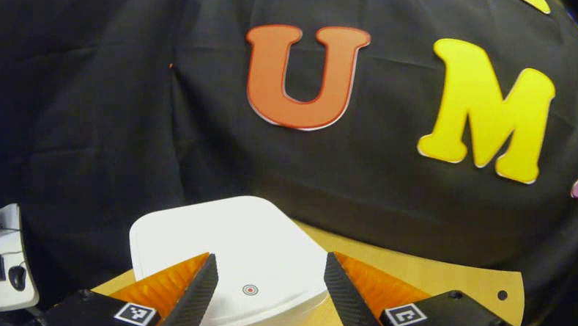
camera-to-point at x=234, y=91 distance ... 562 mm
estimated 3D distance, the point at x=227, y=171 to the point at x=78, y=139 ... 484 mm
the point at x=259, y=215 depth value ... 276 mm
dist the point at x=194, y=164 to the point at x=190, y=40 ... 446 mm
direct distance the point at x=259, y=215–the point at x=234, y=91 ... 413 mm
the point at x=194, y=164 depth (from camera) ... 703 mm
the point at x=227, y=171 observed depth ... 666 mm
